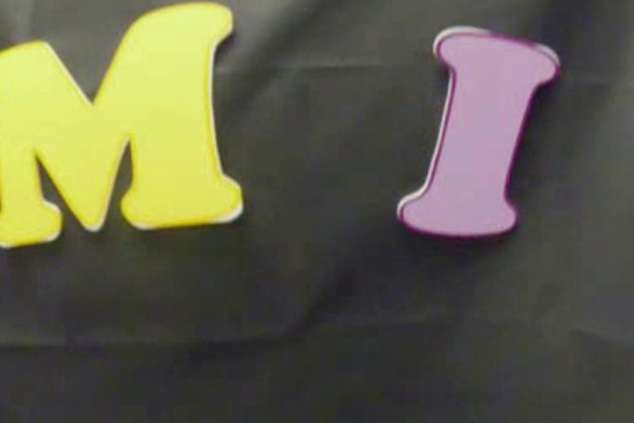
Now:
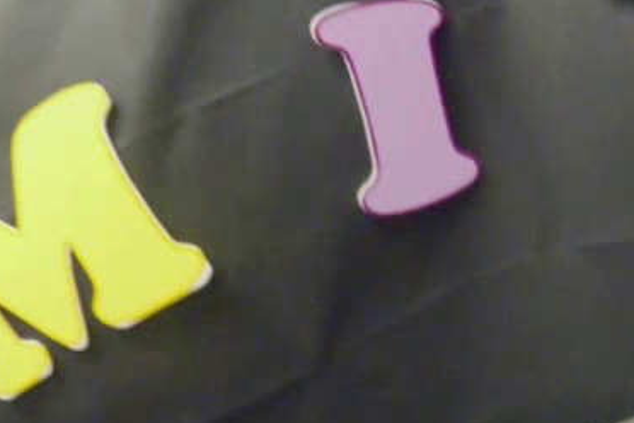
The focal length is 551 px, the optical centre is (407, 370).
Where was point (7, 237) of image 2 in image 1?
[79, 108]
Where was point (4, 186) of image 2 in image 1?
[101, 63]
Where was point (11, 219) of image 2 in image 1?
[91, 93]
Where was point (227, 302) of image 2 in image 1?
[242, 245]
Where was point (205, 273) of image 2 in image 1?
[234, 211]
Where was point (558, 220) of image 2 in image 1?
[560, 294]
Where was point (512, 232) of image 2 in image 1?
[518, 290]
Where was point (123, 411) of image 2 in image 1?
[100, 300]
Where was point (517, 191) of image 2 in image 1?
[540, 256]
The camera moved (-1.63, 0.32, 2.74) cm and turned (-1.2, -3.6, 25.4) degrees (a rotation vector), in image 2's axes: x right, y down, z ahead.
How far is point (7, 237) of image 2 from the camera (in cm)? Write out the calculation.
In image 1: (79, 108)
Lens distortion: too large to triangulate
Estimated depth ≈ 48.1 cm
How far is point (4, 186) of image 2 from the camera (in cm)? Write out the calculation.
In image 1: (101, 63)
Lens distortion: too large to triangulate
Estimated depth ≈ 45.3 cm
